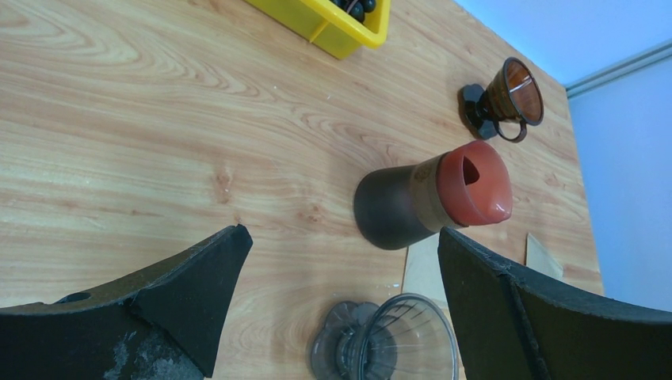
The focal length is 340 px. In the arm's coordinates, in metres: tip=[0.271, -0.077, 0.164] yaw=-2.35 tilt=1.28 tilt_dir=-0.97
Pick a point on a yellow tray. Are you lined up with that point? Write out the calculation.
Yellow tray: at (314, 17)
Going straight down, the gripper lands at: (228, 266)
Gap right in the image ≈ 0.043 m
Gap up in the image ≈ 0.246 m
Image right, in the arm's axes = (cos(yaw), sin(yaw)) = (cos(-2.35), sin(-2.35)) = (-0.703, -0.711)
Image up, in the arm's axes = (-sin(yaw), cos(yaw)) = (0.711, -0.703)
Move = gap right · image right + gap up · image up = 0.043 · (-0.703, -0.711) + 0.246 · (0.711, -0.703) = (0.145, -0.204) m
Target = tip + move = (0.271, -0.077) + (0.145, -0.204) = (0.416, -0.281) m
Distance to move = √(0.145² + (-0.204)²) = 0.250 m
Lined up (within 0.02 m)? 0.250 ≥ 0.02, so no
